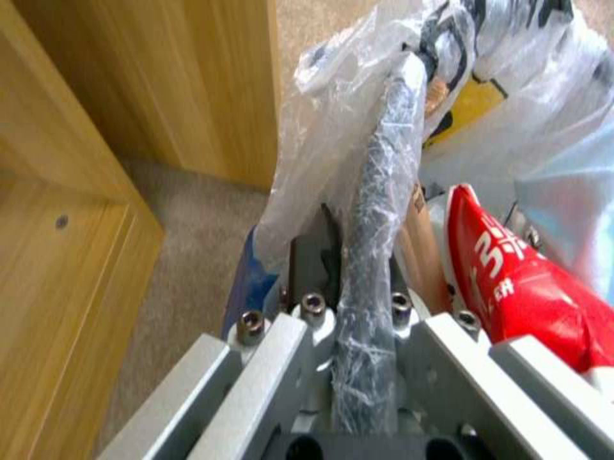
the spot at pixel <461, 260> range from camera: 127 millimetres.
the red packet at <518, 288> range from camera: 97 millimetres.
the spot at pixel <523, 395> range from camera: 65 millimetres.
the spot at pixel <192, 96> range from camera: 364 millimetres.
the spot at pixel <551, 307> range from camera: 90 millimetres.
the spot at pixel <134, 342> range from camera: 396 millimetres.
